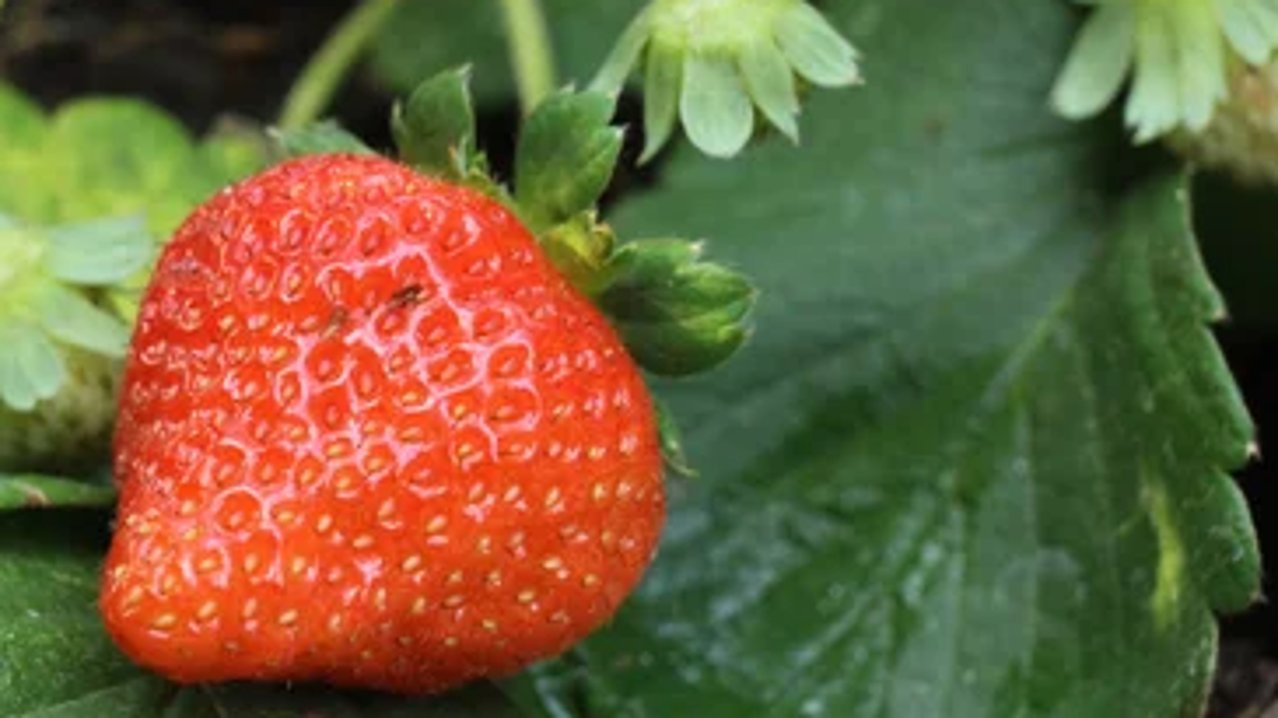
The actual distance between the strawberry calyx at pixel 568,218 and the green sepal at pixel 677,306 is close to 0.8 cm.
The distance from the camera to the green sepal at pixel 677,306 comes out to 19.9 cm.
